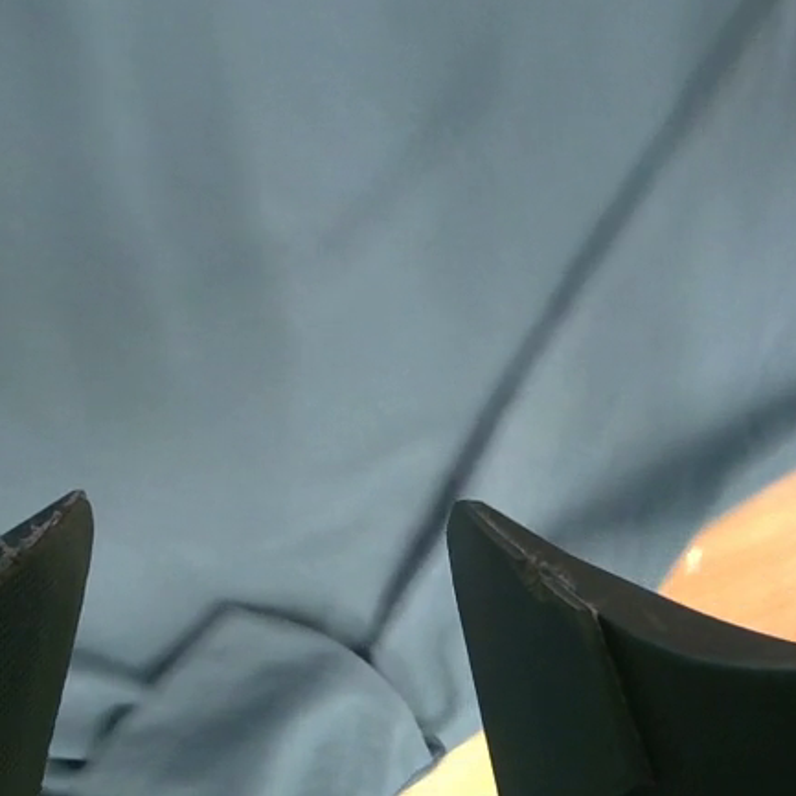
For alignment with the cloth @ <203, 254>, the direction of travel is left.
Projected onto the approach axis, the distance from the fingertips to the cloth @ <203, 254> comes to 0.095 m.
